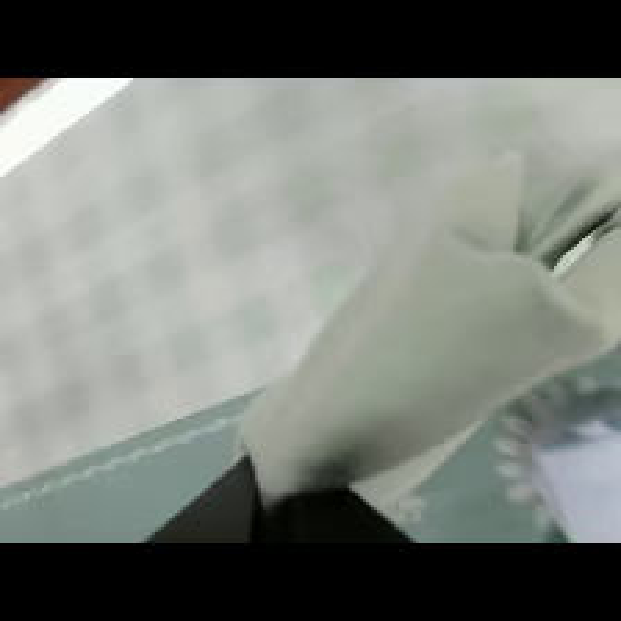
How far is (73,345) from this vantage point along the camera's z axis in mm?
697

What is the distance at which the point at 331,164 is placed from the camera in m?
0.547

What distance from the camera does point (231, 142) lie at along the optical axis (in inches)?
23.03

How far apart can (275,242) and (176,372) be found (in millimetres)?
171

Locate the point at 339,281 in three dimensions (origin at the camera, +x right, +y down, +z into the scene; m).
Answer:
(0.062, -0.056, 0.559)

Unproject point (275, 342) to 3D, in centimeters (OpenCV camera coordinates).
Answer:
(0.6, -0.2, 59.6)

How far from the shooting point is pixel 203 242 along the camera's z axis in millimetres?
613

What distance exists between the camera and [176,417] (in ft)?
2.131

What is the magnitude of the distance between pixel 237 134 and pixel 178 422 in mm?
287

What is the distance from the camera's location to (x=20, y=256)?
716 millimetres

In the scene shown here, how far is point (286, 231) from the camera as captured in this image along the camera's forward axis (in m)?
0.576

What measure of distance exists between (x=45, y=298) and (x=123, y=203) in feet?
0.487

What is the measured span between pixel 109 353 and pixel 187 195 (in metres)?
0.190

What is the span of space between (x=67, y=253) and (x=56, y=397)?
6.38 inches

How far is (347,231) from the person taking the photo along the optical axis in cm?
55.1

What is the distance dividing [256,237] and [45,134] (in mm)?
275

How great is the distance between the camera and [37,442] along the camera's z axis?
2.401 ft

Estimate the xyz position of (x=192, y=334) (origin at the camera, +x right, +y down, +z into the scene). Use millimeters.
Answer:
(-77, -11, 633)
